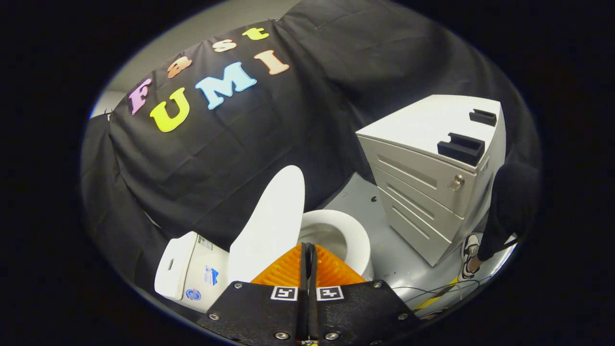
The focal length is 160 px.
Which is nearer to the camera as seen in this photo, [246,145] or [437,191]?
[437,191]

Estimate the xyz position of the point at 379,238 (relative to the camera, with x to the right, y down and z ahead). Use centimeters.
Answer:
(32.6, 32.7, 66.7)

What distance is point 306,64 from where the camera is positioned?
0.831 meters

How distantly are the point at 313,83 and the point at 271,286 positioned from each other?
119.2cm

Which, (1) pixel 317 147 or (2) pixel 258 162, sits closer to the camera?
(2) pixel 258 162

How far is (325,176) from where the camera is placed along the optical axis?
1.174 meters

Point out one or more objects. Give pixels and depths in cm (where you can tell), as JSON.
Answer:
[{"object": "tank", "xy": [190, 269]}, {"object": "white toilet lid", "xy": [271, 218]}, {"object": "grey floor", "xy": [355, 192], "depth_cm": 105.7}, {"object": "white drawer cabinet", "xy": [432, 178]}]

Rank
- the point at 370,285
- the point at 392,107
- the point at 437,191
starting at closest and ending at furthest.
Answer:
the point at 370,285 < the point at 437,191 < the point at 392,107

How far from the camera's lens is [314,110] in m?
1.005

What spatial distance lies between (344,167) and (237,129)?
849mm

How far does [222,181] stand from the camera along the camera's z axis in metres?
0.887

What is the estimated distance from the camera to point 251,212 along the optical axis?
1006 mm

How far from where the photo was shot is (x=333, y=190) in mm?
1243

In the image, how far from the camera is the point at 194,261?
0.289 meters

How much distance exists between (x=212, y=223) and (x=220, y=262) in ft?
2.176

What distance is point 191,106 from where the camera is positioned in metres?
0.691

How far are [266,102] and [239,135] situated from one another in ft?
0.989

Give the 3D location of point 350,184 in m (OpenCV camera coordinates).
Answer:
(0.297, 0.043, 1.181)
